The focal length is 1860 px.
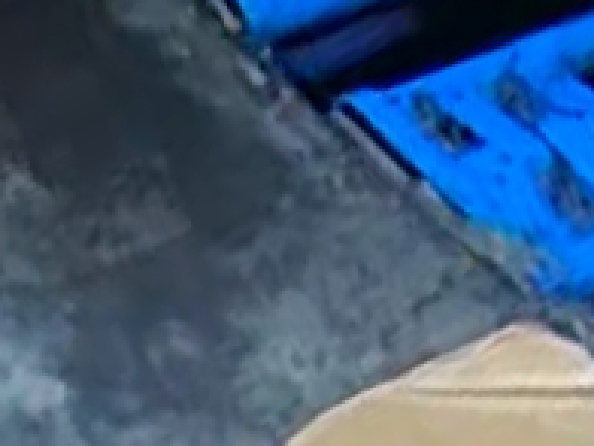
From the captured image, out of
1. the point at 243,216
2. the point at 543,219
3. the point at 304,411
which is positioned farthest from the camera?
the point at 543,219

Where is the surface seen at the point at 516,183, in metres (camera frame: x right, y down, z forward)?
(0.063, -0.011, 0.541)

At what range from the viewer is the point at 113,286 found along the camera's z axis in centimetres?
45.8

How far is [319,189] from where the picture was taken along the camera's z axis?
489 mm

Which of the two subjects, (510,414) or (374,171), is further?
(374,171)

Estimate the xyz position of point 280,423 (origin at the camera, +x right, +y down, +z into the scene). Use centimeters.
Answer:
(-0.4, 4.6, 43.0)

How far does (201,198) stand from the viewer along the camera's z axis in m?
0.48

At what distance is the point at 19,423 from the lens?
16.55 inches

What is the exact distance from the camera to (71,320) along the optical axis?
44.9cm

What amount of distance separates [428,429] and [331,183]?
8.7 cm

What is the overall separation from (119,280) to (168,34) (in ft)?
0.35

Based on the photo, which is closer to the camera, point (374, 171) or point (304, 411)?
point (304, 411)

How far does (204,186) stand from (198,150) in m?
0.02

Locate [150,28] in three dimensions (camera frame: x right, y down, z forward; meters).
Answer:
(-0.042, -0.056, 0.537)

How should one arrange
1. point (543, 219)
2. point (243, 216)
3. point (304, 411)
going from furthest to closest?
point (543, 219), point (243, 216), point (304, 411)

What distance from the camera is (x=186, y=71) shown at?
0.53m

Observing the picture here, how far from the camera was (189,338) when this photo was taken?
1.465ft

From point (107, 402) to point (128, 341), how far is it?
0.79 inches

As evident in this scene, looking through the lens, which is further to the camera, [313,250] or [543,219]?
[543,219]

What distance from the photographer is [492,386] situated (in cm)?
43.7

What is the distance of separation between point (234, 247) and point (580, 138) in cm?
13.6

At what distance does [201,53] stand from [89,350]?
0.419 feet

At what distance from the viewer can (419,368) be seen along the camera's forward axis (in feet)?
1.44
